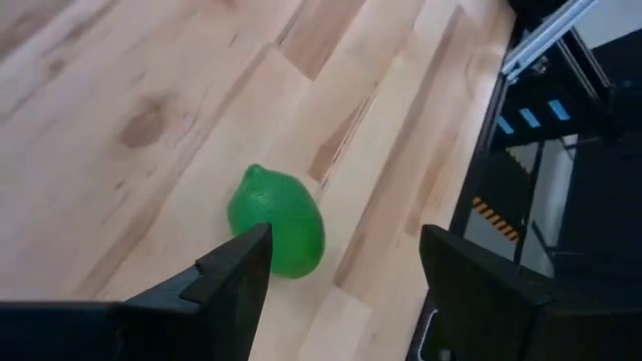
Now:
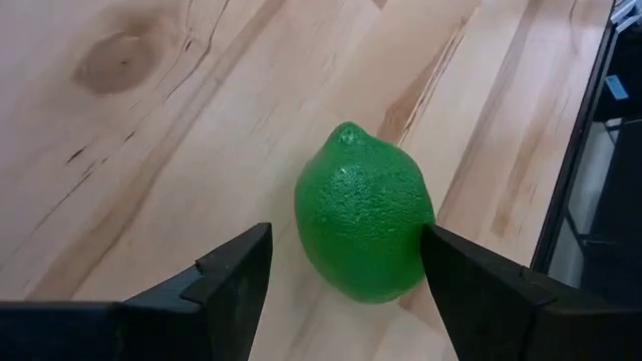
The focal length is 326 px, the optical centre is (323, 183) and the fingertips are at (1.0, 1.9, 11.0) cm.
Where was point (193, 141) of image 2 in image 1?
[189, 174]
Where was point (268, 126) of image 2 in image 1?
[236, 162]
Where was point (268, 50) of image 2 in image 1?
[237, 114]
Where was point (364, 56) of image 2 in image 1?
[301, 113]
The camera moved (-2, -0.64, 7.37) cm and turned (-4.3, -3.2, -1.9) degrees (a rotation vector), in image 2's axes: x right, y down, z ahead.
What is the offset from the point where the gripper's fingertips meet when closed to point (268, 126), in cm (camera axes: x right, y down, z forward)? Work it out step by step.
In image 1: (236, 162)
Lens distortion: small
Without the rotation = (236, 162) rotated by (4.3, 3.2, 1.9) degrees = (256, 135)
Disparity in x = 256 - 268 = -12 px
Pixels from centre = 256 - 323 = -67 px
Depth = (focal length · move right - pixels from centre · move ahead) / disparity = (326 · (-2) - (-67) · 7.37) / (-12) = (-652 - (-493.79)) / (-12) = -158.21 / (-12) = 13.2 cm
Right of the camera = (x - centre x) · depth / focal length = (268 - 323) · 13.2 / 326 = -2.2 cm
Down from the camera = (y - centre y) · depth / focal length = (126 - 183) · 13.2 / 326 = -2.3 cm
Offset = (right, down, depth) - fingertips = (-2.2, -2.3, 13.2) - (1.0, 1.9, 11.0) = (-3.2, -4.2, 2.2) cm
Between the fingers? no
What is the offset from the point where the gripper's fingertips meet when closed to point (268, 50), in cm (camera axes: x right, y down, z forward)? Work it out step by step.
In image 1: (237, 114)
Lens distortion: small
Without the rotation = (237, 114) rotated by (4.3, 3.2, 1.9) degrees = (258, 86)
Disparity in y = 86 - 50 = 36 px
Pixels from centre = 86 - 183 = -97 px
Depth = (focal length · move down - pixels from centre · move ahead) / disparity = (326 · (-0.64) - (-97) · 7.37) / 36 = (-208.64 - (-714.89)) / 36 = 506.25 / 36 = 14.1 cm
Right of the camera = (x - centre x) · depth / focal length = (268 - 323) · 14.1 / 326 = -2.4 cm
Down from the camera = (y - centre y) · depth / focal length = (50 - 183) · 14.1 / 326 = -5.8 cm
Offset = (right, down, depth) - fingertips = (-2.4, -5.8, 14.1) - (1.0, 1.9, 11.0) = (-3.4, -7.7, 3.1) cm
Between the fingers? no
